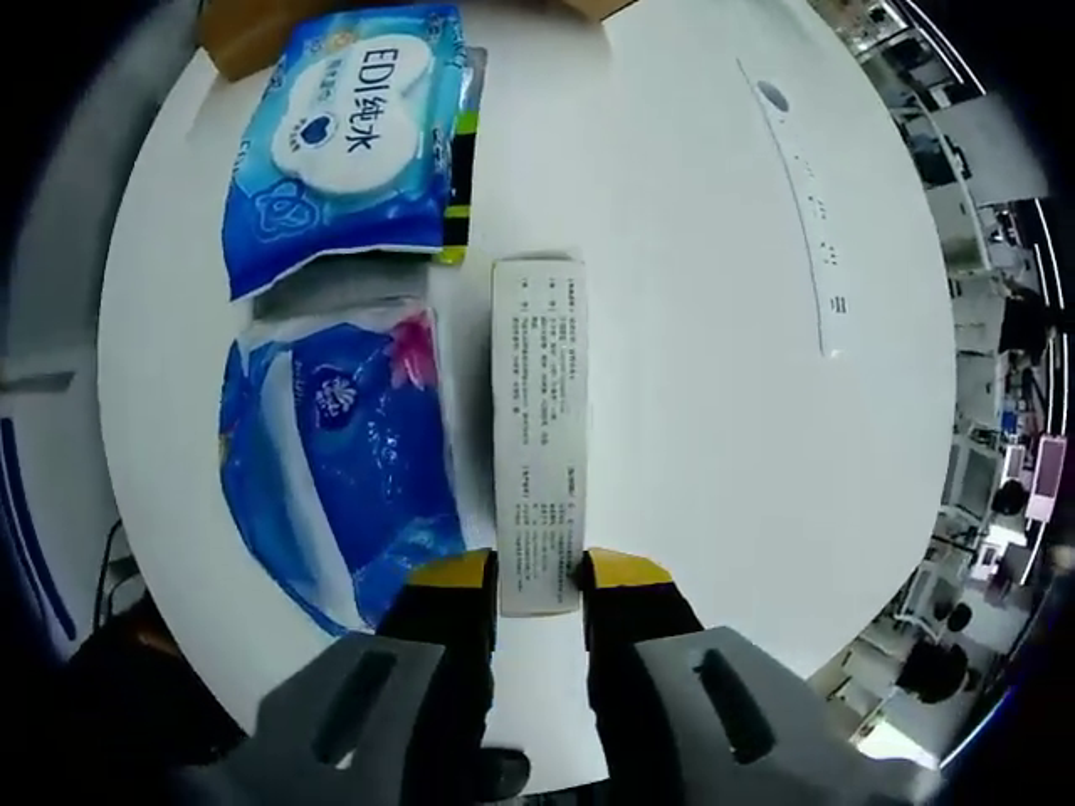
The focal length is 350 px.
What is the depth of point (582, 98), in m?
0.156
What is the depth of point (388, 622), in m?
0.066
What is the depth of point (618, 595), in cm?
8.1
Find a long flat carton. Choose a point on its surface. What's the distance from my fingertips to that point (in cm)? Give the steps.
Where the fingertips would meet: pixel (568, 540), depth ≈ 12.8 cm
Long flat carton: pixel (541, 429), depth ≈ 10.1 cm
Forward = object depth - fingertip depth = 10.1 - 12.8 = -2.7 cm
Right of the fingertips ≈ -1.1 cm
Down from the fingertips ≈ -4.6 cm
Straight-line distance = √(forward² + right² + down²) = √((-2.7)² + (-1.1)² + (-4.6)²) = 5.4 cm
